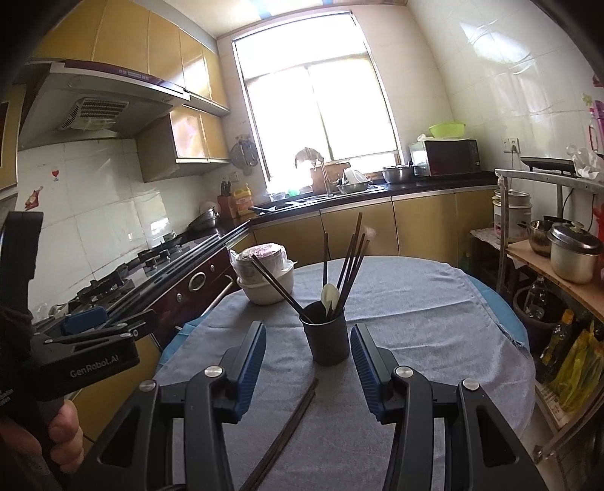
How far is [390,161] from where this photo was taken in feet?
5.530

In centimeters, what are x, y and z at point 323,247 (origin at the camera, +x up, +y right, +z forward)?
(11.2, 10.4, 137.7)

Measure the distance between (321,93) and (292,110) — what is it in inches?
11.34

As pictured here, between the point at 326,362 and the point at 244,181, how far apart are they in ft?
5.787

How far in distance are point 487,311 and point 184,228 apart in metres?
1.773

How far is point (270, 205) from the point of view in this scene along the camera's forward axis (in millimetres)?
1814

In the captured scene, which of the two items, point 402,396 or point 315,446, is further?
point 315,446

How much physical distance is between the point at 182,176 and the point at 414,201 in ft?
5.418

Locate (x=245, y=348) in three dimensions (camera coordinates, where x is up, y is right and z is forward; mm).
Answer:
(-40, -29, 106)

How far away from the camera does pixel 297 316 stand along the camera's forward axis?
0.589 m

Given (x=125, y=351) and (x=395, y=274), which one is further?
(x=395, y=274)

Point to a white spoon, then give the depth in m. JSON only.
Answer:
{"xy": [329, 295], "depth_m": 0.418}

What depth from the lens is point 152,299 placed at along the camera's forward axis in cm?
56.8

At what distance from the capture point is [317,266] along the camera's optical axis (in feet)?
2.863

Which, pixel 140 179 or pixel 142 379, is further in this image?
pixel 140 179

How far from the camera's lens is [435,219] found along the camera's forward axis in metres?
1.210

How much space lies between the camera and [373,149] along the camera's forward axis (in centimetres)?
167.2

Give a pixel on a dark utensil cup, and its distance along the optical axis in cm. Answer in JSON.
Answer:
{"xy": [327, 336], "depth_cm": 38.0}

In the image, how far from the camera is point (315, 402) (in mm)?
332
